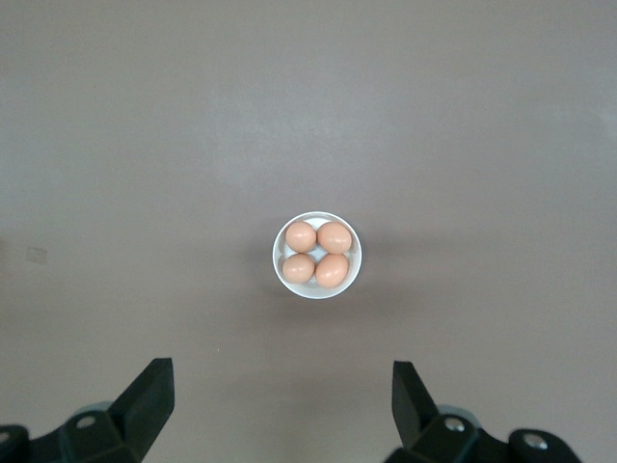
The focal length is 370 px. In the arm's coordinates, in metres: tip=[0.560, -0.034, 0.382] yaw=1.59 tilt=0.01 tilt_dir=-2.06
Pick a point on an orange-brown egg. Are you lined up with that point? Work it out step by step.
Orange-brown egg: pixel (301, 236)
Going straight down, the gripper lands at: (303, 249)
Error right in the picture ≈ -0.004 m
Error up in the picture ≈ 0.019 m
Picture right, in the arm's axes = (cos(yaw), sin(yaw)) = (cos(1.59), sin(1.59)) = (-0.019, 1.000)
Picture up, in the arm's axes = (-sin(yaw), cos(yaw)) = (-1.000, -0.019)
Move = error right × picture right + error up × picture up = -0.004 × (-0.019, 1.000) + 0.019 × (-1.000, -0.019) = (-0.019, -0.004) m
Target = tip + move = (0.560, -0.034) + (-0.019, -0.004) = (0.541, -0.038) m
Distance to move = √((-0.019)² + (-0.004)²) = 0.019 m
Lined up (within 0.02 m)? 0.019 < 0.02, so yes
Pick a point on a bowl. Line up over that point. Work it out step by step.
Bowl: pixel (309, 289)
Going straight down, the gripper lands at: (303, 249)
Error right in the picture ≈ 0.007 m
Error up in the picture ≈ -0.057 m
Picture right, in the arm's axes = (cos(yaw), sin(yaw)) = (cos(1.59), sin(1.59)) = (-0.019, 1.000)
Picture up, in the arm's axes = (-sin(yaw), cos(yaw)) = (-1.000, -0.019)
Move = error right × picture right + error up × picture up = 0.007 × (-0.019, 1.000) + (-0.057) × (-1.000, -0.019) = (0.057, 0.008) m
Target = tip + move = (0.560, -0.034) + (0.057, 0.008) = (0.617, -0.026) m
Distance to move = √(0.057² + 0.008²) = 0.058 m
Lined up already (within 0.02 m)? 0.058 ≥ 0.02, so no
